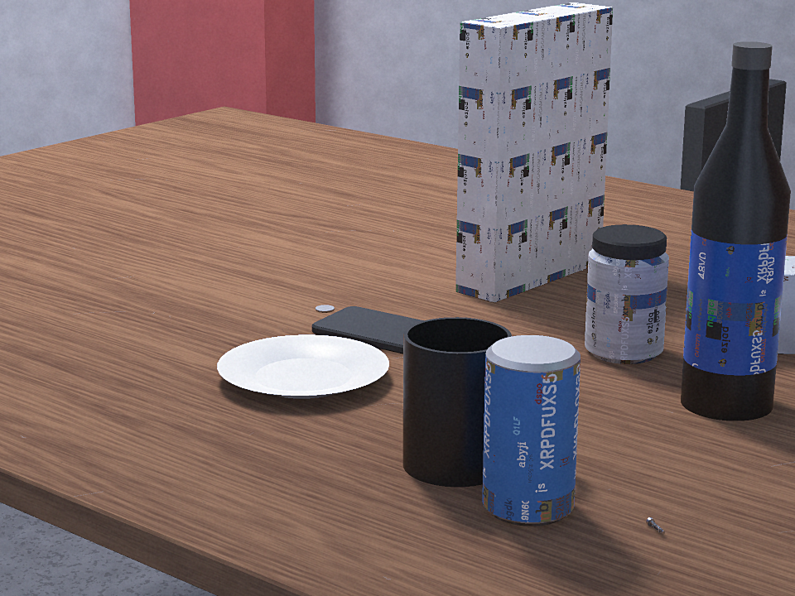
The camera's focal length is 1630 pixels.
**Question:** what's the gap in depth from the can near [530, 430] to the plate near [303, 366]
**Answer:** 1.0 ft

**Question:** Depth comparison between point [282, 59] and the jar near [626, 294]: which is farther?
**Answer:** point [282, 59]

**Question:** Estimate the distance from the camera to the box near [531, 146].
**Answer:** 5.3 ft

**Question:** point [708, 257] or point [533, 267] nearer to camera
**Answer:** point [708, 257]

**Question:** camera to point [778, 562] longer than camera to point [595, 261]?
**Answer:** no

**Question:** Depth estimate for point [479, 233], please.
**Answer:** 5.3 ft

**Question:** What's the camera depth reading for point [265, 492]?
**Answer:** 3.9 ft

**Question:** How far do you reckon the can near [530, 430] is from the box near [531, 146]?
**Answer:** 1.8 ft

